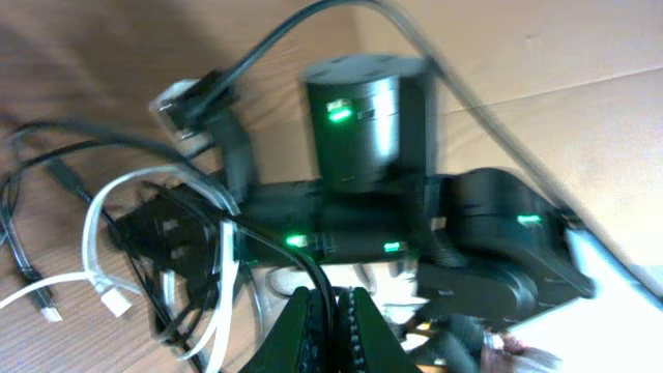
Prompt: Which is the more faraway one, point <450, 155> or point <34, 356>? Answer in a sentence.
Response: Point <450, 155> sits farther back.

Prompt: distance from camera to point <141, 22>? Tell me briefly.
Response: Depth: 0.32 m.

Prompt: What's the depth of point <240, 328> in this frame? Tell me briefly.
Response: Close to 0.39 m.

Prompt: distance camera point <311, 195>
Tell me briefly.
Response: Maybe 0.21 m.

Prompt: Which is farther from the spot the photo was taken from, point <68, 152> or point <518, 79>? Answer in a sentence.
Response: Point <518, 79> is farther.

